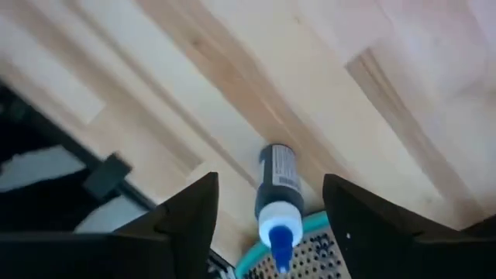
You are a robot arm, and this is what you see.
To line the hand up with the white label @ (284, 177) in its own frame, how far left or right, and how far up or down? The gripper should go 1.6cm right and 3.3cm down.
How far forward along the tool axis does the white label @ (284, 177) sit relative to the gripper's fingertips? 6.4cm or so.
